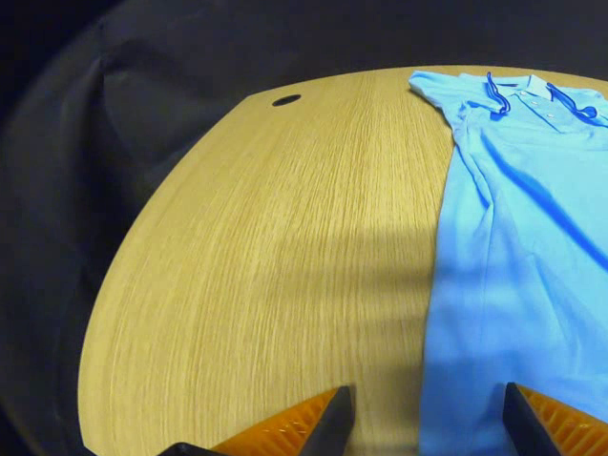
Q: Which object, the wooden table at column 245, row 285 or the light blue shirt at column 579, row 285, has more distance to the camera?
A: the wooden table
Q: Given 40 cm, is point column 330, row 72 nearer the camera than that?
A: nope
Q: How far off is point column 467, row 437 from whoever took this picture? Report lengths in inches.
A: 3.9 in
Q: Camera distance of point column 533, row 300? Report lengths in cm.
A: 13.6 cm
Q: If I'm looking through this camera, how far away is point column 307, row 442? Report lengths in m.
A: 0.088 m
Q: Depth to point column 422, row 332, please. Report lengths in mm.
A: 155 mm
